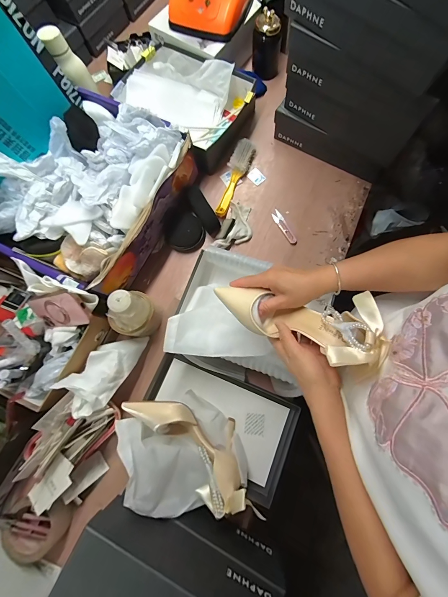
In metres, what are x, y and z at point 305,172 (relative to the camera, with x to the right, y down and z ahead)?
(0.223, -0.347, 0.693)

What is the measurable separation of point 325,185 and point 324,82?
0.249 meters

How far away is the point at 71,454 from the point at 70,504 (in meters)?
0.110

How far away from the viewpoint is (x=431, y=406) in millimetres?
235

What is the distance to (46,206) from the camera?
0.562 m

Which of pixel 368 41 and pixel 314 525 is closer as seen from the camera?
pixel 368 41

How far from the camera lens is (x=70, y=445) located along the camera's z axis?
1.830 feet

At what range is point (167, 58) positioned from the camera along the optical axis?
69.6 centimetres

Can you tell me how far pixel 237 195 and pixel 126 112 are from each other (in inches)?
11.94

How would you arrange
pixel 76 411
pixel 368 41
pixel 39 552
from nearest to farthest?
pixel 368 41 < pixel 76 411 < pixel 39 552

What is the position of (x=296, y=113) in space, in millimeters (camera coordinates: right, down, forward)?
(177, -451, 602)

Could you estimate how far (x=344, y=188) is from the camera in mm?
667

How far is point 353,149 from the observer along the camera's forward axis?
1.872 ft

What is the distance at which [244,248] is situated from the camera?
2.199 feet

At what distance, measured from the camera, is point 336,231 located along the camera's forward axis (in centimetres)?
65.2

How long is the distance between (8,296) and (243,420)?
570mm

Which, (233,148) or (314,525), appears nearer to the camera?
(233,148)

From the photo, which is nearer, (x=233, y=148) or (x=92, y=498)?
(x=92, y=498)

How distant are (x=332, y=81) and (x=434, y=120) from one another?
2.041 feet

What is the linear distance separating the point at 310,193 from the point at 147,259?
17.60 inches

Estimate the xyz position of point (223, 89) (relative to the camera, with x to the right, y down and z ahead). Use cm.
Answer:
(0.1, -55.8, 66.9)

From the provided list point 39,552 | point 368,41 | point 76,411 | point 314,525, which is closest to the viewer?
point 368,41

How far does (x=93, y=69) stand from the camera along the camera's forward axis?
2.722ft
